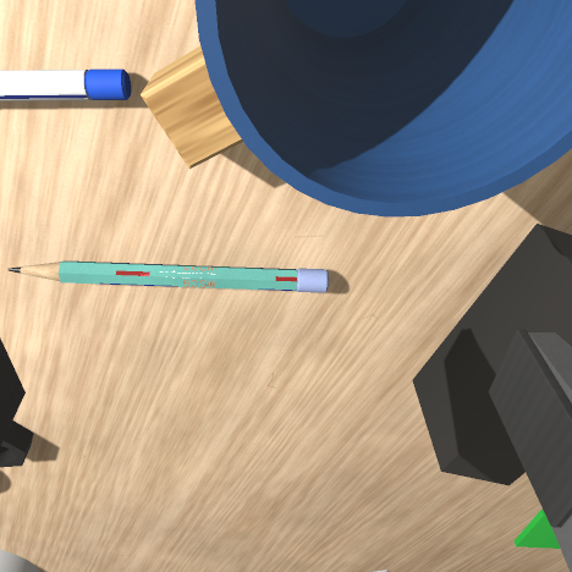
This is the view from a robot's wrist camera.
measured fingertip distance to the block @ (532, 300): 0.15 metres
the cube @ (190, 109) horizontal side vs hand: left
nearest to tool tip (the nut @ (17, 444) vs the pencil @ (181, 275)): the pencil
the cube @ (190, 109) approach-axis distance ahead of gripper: 0.09 metres
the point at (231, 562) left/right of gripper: left
